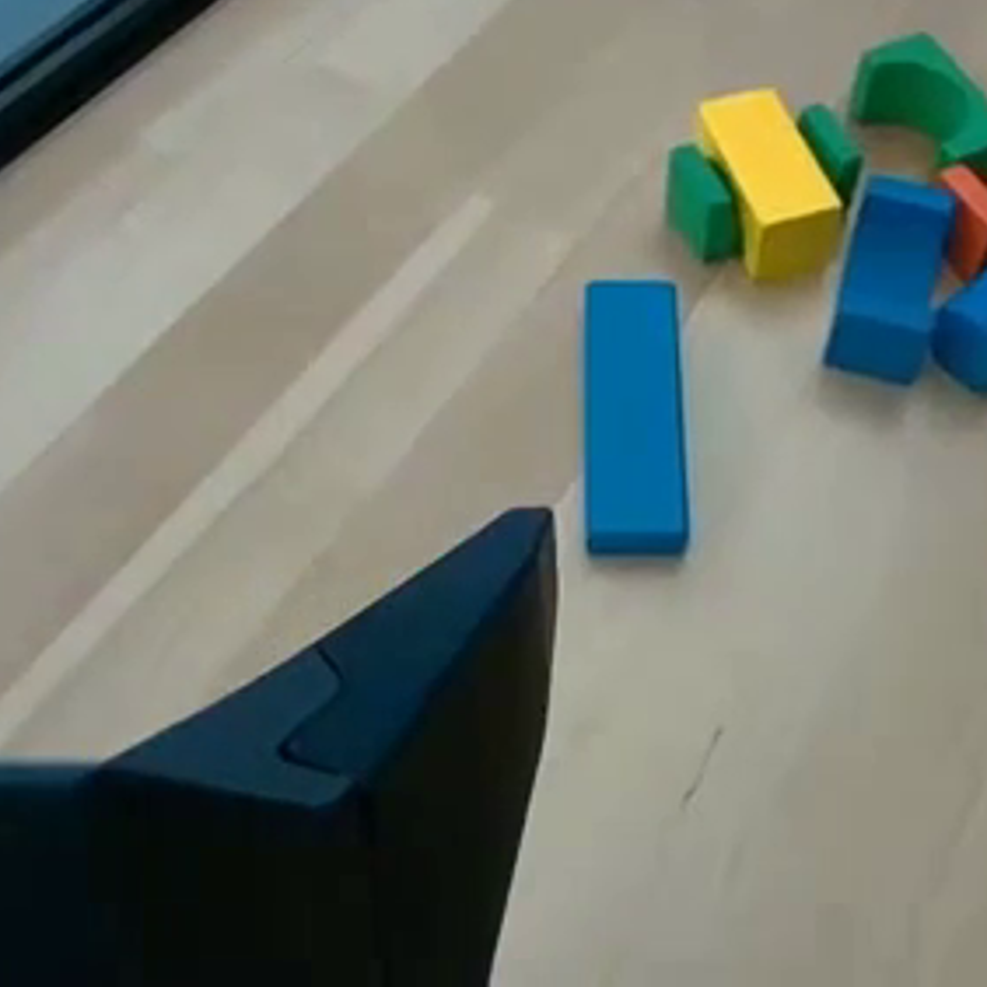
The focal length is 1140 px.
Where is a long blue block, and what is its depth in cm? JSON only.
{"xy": [635, 397], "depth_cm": 34.2}
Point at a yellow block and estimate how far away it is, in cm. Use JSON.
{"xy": [792, 204], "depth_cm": 37.1}
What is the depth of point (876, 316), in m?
0.35
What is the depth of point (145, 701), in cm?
29.9
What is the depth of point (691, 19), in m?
0.47
